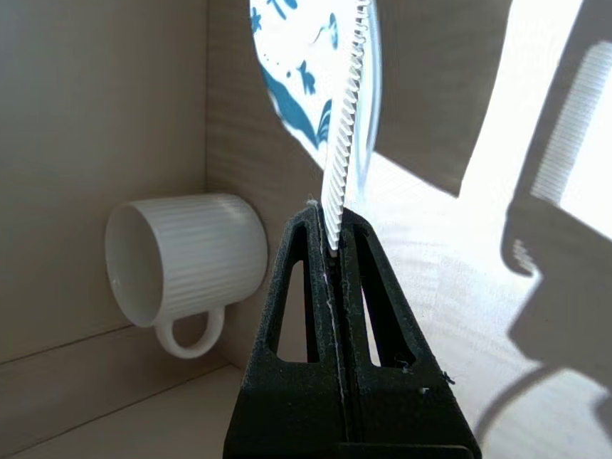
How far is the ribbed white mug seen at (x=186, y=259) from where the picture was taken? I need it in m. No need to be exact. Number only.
0.31

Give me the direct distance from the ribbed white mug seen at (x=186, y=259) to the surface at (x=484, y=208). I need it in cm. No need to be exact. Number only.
19

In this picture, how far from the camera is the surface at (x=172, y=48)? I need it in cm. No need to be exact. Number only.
36

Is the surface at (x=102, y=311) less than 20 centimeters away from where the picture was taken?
no

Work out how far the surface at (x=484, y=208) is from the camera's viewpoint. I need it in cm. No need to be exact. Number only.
25

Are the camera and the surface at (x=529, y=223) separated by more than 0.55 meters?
no

